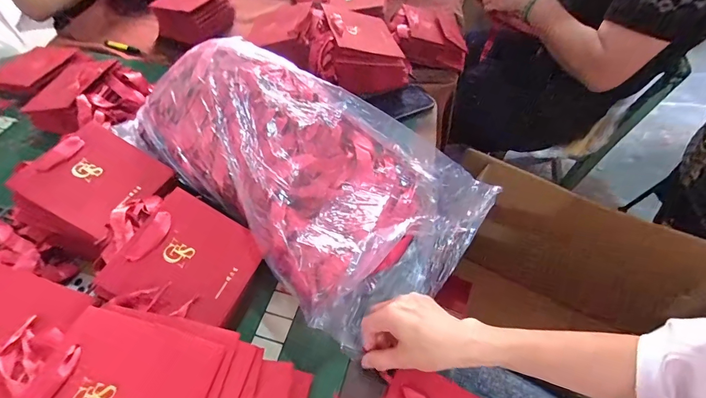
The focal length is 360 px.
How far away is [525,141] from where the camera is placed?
93.2 cm

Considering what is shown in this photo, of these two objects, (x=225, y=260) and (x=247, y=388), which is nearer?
(x=247, y=388)

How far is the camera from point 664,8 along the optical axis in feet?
1.934

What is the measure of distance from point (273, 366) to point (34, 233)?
403 mm

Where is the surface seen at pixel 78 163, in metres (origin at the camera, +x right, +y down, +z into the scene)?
(-0.376, -0.048, 0.493)

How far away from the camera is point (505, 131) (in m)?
0.924

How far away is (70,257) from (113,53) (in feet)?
1.782

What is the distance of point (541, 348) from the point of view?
36.3 cm

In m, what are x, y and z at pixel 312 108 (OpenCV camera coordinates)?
(-0.057, -0.127, 0.506)

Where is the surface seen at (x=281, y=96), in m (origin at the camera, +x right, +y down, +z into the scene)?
(-0.101, -0.146, 0.511)

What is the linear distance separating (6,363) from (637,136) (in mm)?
1714

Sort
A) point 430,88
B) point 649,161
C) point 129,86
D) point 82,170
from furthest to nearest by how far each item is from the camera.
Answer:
1. point 649,161
2. point 430,88
3. point 129,86
4. point 82,170

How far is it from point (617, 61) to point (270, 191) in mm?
703

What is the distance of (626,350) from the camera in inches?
14.56

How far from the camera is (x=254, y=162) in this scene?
0.460 metres

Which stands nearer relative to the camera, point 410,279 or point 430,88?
point 410,279

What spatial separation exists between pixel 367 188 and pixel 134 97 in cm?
45.8

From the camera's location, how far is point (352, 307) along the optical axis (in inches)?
16.86

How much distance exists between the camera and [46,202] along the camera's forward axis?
458 millimetres

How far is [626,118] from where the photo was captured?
84.5 cm

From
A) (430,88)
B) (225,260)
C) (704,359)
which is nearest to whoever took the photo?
(704,359)

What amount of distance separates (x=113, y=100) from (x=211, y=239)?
1.195 feet
